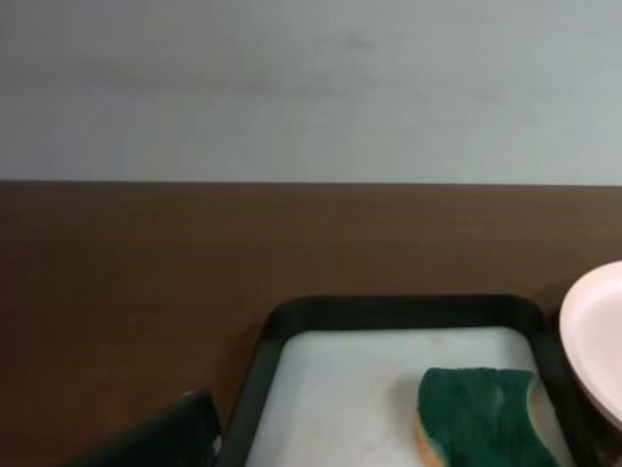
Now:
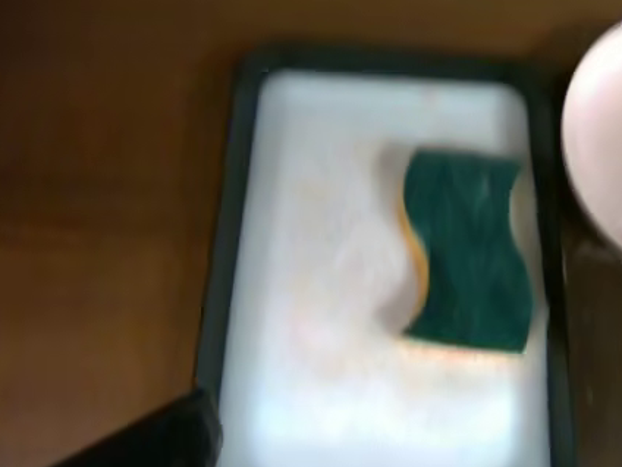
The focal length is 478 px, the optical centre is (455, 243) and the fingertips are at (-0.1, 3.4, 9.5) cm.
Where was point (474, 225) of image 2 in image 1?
[494, 431]
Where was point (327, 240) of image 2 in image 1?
out of view
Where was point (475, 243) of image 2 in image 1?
[498, 448]
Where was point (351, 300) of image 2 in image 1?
out of view
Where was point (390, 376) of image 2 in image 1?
out of view
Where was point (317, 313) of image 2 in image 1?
out of view
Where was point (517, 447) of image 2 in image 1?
out of view
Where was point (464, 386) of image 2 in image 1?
out of view
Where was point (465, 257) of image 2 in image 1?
[490, 463]
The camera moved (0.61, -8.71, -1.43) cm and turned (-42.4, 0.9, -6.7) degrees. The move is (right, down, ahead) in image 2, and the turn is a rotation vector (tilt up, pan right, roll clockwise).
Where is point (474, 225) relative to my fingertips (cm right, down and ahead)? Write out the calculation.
Same point in image 1: (494, 431)
Lens distortion: small
With the camera's turn undone = (494, 431) rotated by (42.4, -0.9, 6.7) degrees = (485, 64)
Disparity in y = 64 − 225 = -161 px
Pixels from centre = 64 − 243 = -179 px
Depth = (focal length × move down − pixels from centre × move ahead) / disparity = (478 × (-8.71) − (-179) × (-1.43)) / (-161) = (-4163.38 − 255.97) / (-161) = -4419.35 / (-161) = 27.4 cm
Right of the camera = (x − centre x) × depth / focal length = (474 − 455) × 27.4 / 478 = 1.1 cm
Down from the camera = (y − centre y) × depth / focal length = (225 − 243) × 27.4 / 478 = -1.0 cm
From the fingertips = (right, down, depth) − fingertips = (1.1, -1.0, 27.4) − (-0.1, 3.4, 9.5) = (1.2, -4.4, 17.9) cm
If I closed now, would that point be between the fingertips? no
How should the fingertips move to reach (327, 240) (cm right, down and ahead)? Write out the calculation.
Same point in image 1: out of view, so can't triangulate
Estimated depth ≈ 28.3 cm
Right of the camera = (x − centre x) × depth / focal length = (327 − 455) × 28.3 / 478 = -7.6 cm
Down from the camera = (y − centre y) × depth / focal length = (240 − 243) × 28.3 / 478 = -0.2 cm
From the fingertips = (right, down, depth) − fingertips = (-7.6, -0.2, 28.3) − (-0.1, 3.4, 9.5) = (-7.5, -3.6, 18.8) cm
If I closed now, would that point be between the fingertips? no
